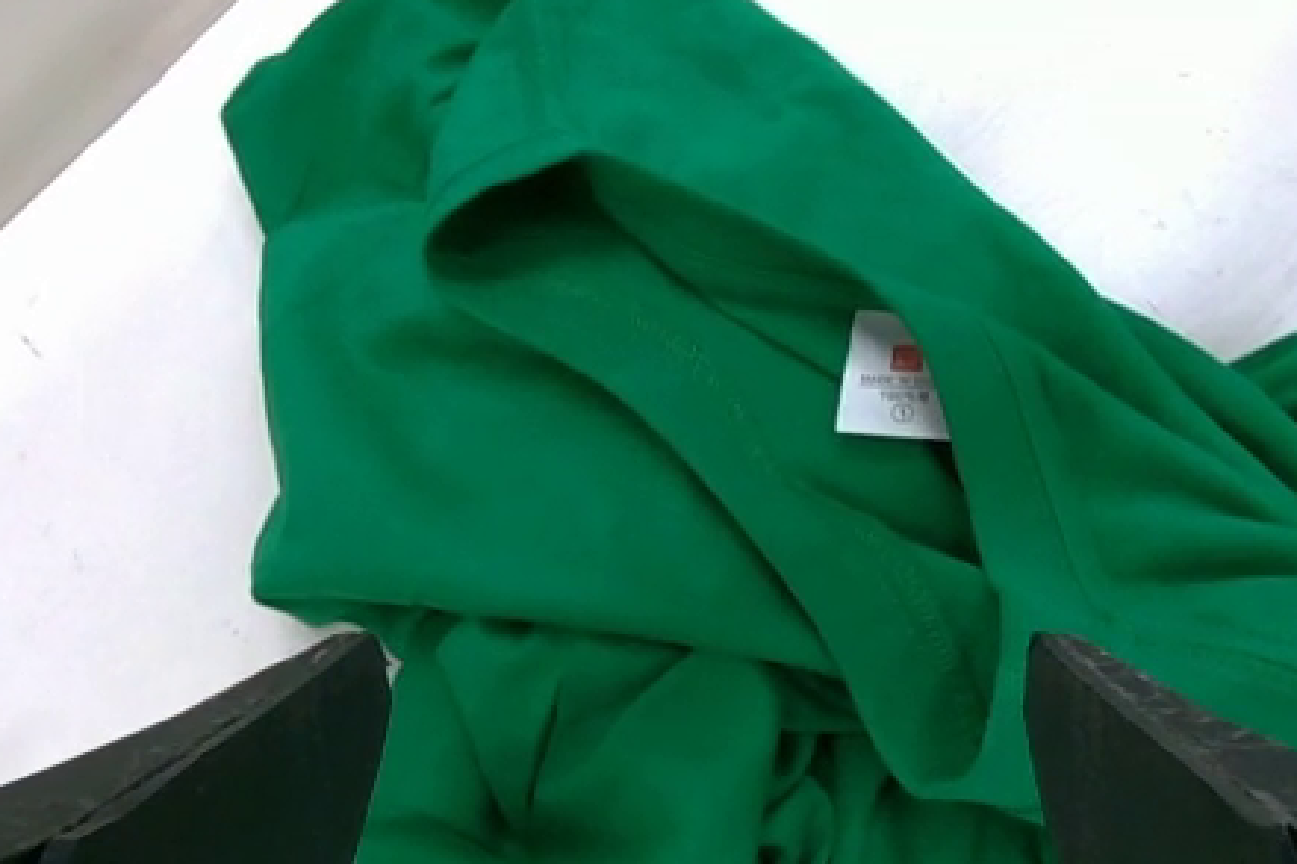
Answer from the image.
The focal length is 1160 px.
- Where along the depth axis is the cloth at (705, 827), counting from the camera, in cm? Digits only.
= 25.1
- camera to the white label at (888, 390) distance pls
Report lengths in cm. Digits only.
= 27.6
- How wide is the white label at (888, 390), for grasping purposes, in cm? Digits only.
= 2.1
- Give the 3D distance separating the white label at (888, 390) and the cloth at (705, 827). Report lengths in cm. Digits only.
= 11.0
